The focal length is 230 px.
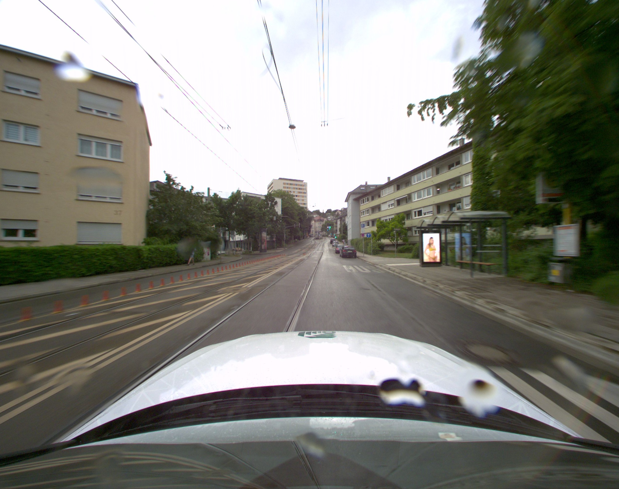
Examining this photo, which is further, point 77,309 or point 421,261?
point 421,261

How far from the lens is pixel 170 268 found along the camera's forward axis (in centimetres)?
1584

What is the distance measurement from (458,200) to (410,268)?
24298 mm

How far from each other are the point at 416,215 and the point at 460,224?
90.2 ft

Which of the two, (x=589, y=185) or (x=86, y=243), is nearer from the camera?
(x=589, y=185)

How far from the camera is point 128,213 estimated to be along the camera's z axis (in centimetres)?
1572

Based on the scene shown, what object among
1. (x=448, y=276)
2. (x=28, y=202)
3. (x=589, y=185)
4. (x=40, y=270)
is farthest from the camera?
(x=28, y=202)

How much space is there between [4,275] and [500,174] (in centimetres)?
1876

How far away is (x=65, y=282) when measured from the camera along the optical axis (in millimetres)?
10347

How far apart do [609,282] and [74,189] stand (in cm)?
2405

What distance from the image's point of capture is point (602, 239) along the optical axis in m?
7.57

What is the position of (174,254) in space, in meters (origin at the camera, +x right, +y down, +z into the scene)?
(-10.99, 0.85, 18.28)

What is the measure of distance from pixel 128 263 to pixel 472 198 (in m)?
22.3

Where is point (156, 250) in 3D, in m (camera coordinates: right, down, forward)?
(-11.19, 0.53, 16.47)

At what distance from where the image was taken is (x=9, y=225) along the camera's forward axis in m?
13.0

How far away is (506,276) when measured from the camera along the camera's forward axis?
8.89 m

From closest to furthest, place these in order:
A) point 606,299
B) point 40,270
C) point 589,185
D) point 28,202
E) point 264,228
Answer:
point 606,299
point 589,185
point 40,270
point 28,202
point 264,228

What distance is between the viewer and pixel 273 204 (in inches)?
2252

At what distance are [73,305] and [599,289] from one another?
13.9 meters

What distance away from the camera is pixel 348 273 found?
11710 millimetres

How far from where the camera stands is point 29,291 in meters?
8.33

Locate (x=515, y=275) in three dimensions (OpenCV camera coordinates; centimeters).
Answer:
(775, 124, 889)

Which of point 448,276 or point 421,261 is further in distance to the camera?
point 421,261
